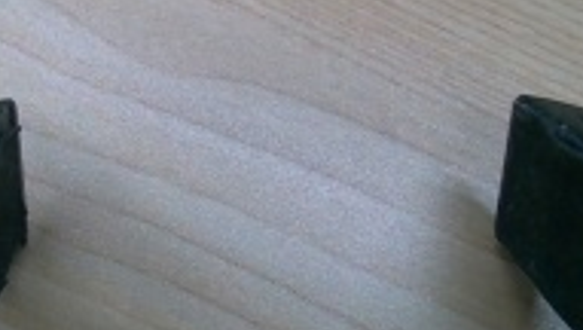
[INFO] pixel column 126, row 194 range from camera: 10.8 cm
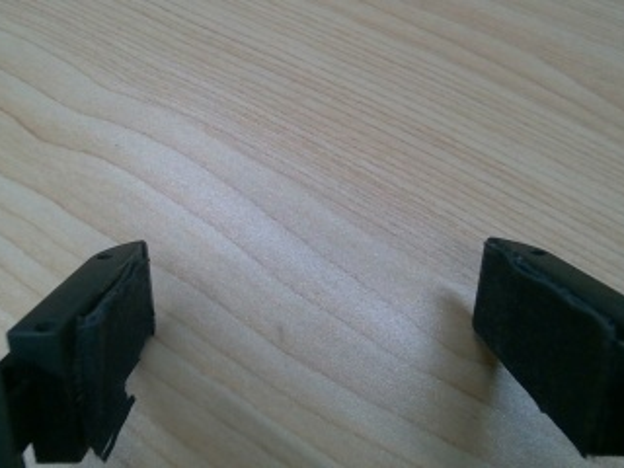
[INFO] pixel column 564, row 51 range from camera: 16.0 cm
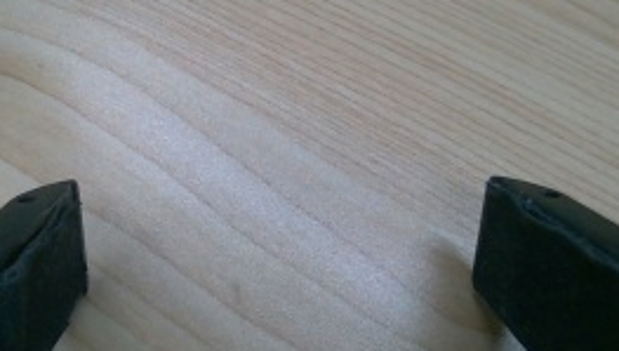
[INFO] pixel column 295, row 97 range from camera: 12.6 cm
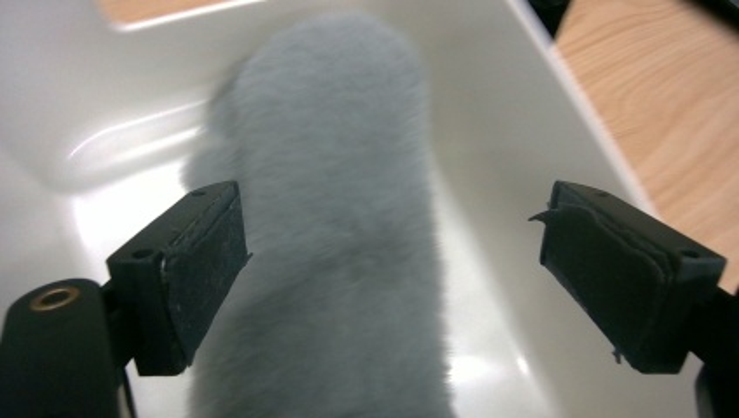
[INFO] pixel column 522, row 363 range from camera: 20.6 cm
